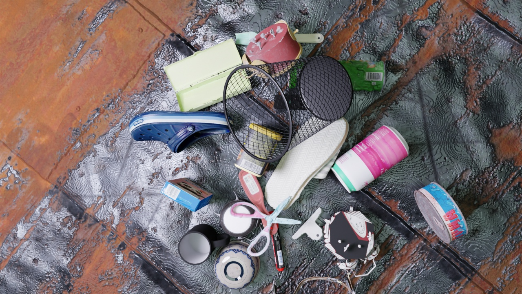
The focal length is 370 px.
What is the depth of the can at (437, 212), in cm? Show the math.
Edge pixels: (425, 185), (457, 237)
True size ≈ 13.5 cm
Size in the image = sqrt((457 - 425)^2 + (237 - 185)^2) = 61 px
Distance from the camera = focal length * true size / size in the image = 370 * 13.5 / 61 = 81.9 cm
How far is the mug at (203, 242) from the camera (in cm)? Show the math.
Edge pixels: (185, 262), (224, 233)
True size ≈ 11.6 cm
Size in the image = sqrt((224 - 185)^2 + (262 - 233)^2) = 49 px
Distance from the camera = focal length * true size / size in the image = 370 * 11.6 / 49 = 87.6 cm
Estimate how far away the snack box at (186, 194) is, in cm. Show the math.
Edge pixels: (165, 181), (206, 205)
True size ≈ 11.0 cm
Size in the image = sqrt((206 - 165)^2 + (205 - 181)^2) = 48 px
Distance from the camera = focal length * true size / size in the image = 370 * 11.0 / 48 = 84.8 cm
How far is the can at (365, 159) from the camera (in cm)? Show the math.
Edge pixels: (338, 180), (401, 135)
True size ≈ 17.8 cm
Size in the image = sqrt((401 - 338)^2 + (180 - 135)^2) = 77 px
Distance from the camera = focal length * true size / size in the image = 370 * 17.8 / 77 = 85.5 cm
